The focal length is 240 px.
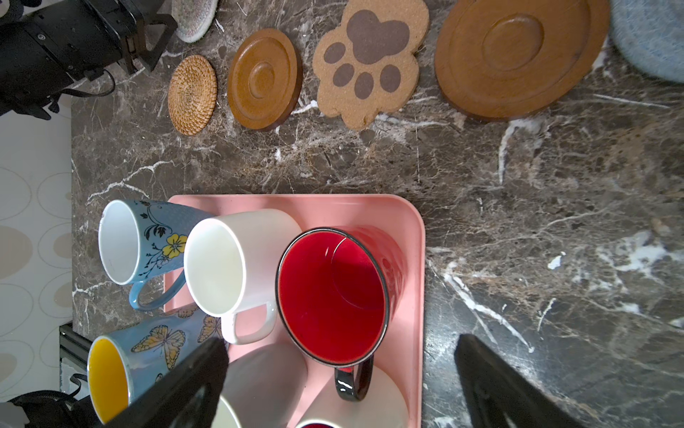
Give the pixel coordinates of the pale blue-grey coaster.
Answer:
(651, 36)

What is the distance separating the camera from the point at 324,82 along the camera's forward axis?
256 mm

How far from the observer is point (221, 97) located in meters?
0.331

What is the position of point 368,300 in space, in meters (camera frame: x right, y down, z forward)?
(0.026, 0.079, 0.233)

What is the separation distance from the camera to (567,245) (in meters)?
0.179

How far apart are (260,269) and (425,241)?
0.490 ft

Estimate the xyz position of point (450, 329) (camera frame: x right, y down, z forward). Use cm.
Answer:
(9.7, 9.6, 21.2)

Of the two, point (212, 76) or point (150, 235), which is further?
point (212, 76)

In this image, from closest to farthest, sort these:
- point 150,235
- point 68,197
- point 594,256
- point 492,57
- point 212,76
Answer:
point 594,256 < point 492,57 < point 150,235 < point 212,76 < point 68,197

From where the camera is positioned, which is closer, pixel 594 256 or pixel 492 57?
pixel 594 256

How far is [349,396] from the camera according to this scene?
0.170 metres

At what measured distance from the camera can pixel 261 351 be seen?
0.256 meters

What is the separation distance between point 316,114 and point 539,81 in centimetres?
19.8

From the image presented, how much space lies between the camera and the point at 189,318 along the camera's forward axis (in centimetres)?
29.0

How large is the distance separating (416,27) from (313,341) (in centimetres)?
26.5

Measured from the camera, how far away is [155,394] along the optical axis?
2.55 inches

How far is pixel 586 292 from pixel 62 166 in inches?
36.74

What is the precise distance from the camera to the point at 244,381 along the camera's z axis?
210 millimetres
